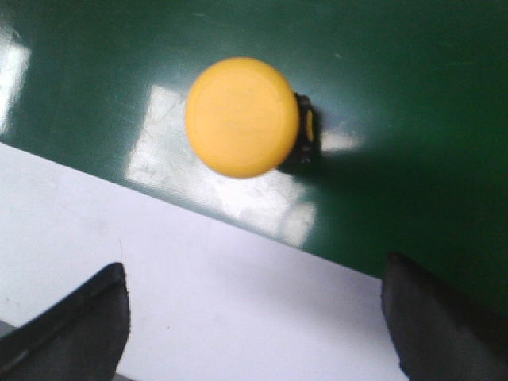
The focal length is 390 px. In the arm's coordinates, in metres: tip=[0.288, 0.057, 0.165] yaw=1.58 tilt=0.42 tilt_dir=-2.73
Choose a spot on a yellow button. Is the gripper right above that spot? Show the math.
Yellow button: pixel (242, 106)
Going straight down, the gripper lands at: (288, 247)
Error right in the image ≈ -0.002 m
Error up in the image ≈ 0.052 m
Image right, in the arm's axes = (cos(yaw), sin(yaw)) = (cos(1.58), sin(1.58)) = (-0.009, 1.000)
Image up, in the arm's axes = (-sin(yaw), cos(yaw)) = (-1.000, -0.009)
Move = error right * image right + error up * image up = -0.002 * (-0.009, 1.000) + 0.052 * (-1.000, -0.009) = (-0.052, -0.002) m
Goal = tip + move = (0.288, 0.057) + (-0.052, -0.002) = (0.236, 0.055) m
Distance to move = sqrt((-0.052)^2 + (-0.002)^2) = 0.052 m
Lined up (within 0.02 m)? 0.052 >= 0.02, so no
